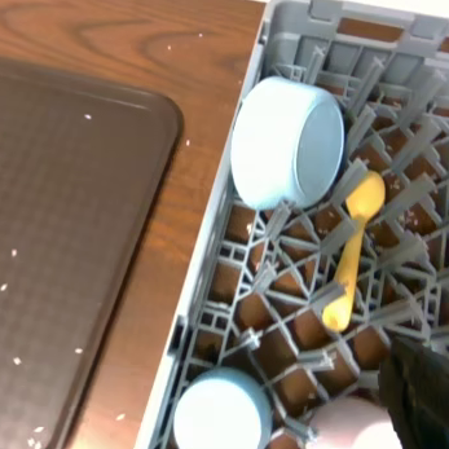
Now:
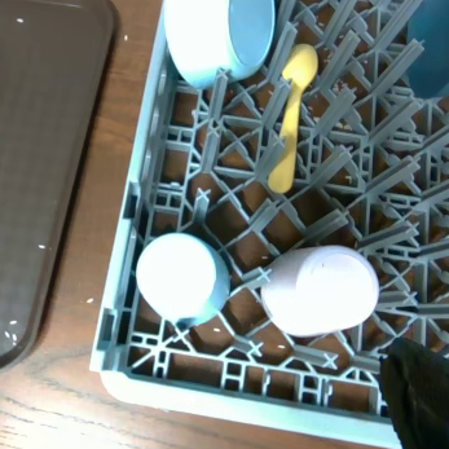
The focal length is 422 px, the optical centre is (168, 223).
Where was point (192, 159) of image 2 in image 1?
[243, 280]
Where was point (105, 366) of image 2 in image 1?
out of view
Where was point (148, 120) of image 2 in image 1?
[205, 244]
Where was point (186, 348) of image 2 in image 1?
out of view
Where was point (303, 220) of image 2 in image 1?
[358, 362]
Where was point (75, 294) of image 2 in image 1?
[107, 406]
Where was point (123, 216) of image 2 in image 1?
[168, 350]
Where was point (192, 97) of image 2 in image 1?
[248, 212]
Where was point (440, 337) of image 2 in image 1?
out of view
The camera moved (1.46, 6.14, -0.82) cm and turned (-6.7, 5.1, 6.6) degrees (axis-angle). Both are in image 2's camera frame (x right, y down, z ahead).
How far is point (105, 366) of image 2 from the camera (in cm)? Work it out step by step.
In image 1: out of view, so can't triangulate
Depth ≈ 30.1 cm
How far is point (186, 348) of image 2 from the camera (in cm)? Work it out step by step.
In image 1: out of view, so can't triangulate
Depth ≈ 37.6 cm
